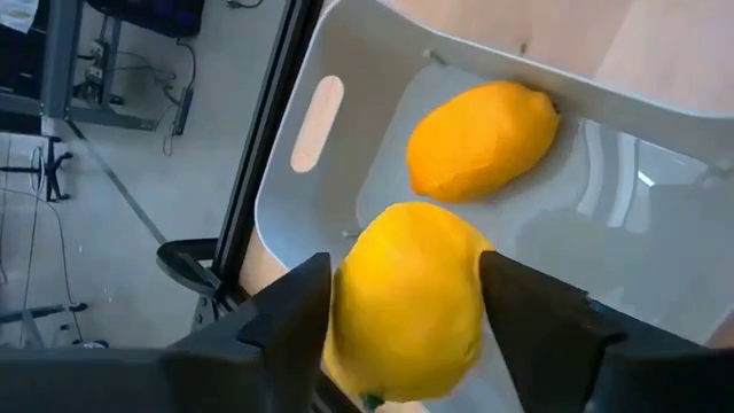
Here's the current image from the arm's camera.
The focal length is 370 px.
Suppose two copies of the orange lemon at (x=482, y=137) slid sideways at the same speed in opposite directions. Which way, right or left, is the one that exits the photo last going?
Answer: left
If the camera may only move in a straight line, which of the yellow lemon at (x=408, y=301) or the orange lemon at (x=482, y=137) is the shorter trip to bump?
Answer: the yellow lemon
